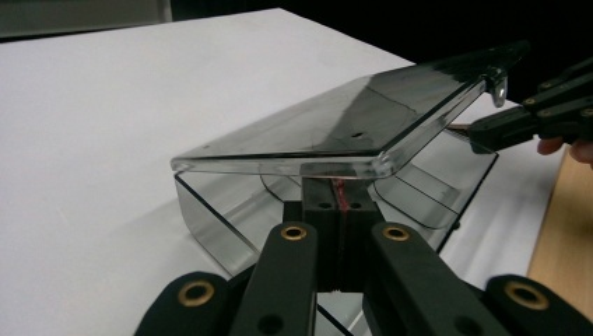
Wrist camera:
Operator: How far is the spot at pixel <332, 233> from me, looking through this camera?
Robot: ~0.079 m
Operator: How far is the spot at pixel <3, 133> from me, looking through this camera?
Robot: ~0.224 m
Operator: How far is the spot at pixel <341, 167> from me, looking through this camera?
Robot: ~0.087 m
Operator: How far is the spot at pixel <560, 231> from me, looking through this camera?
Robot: ~0.236 m
